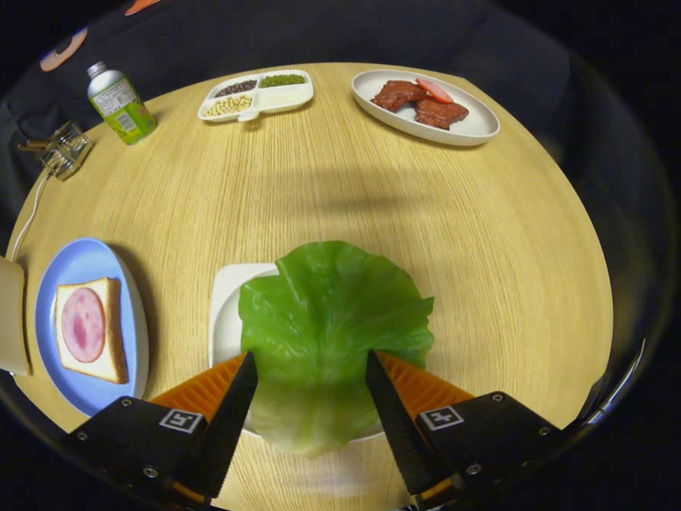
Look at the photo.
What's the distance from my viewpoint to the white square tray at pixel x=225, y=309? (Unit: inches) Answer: 6.1 inches.
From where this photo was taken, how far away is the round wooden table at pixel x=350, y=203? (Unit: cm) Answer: 20.4 centimeters.
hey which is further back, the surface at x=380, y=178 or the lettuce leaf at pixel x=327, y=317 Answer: The surface at x=380, y=178.
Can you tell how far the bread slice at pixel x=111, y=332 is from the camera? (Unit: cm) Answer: 12.7 centimeters.
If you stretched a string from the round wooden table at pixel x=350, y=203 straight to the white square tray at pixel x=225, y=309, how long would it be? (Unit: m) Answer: 0.137 meters.
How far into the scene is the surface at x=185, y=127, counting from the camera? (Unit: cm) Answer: 25.5 centimeters.
